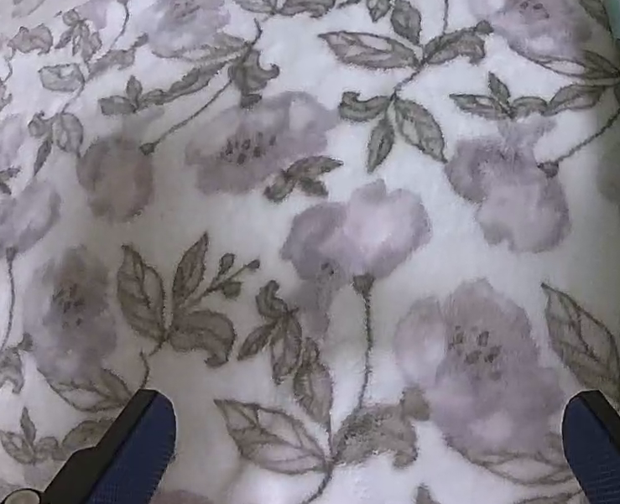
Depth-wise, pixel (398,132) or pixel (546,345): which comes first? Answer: pixel (546,345)
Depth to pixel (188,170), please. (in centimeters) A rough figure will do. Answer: 26 centimeters
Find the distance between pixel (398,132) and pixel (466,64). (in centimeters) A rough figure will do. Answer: 6 centimeters
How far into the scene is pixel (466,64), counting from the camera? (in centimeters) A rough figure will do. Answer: 25 centimeters
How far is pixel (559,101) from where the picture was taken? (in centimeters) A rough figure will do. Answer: 23 centimeters
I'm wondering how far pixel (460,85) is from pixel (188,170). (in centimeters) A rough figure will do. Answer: 15 centimeters
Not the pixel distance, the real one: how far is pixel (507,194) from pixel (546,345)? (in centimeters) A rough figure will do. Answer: 7 centimeters
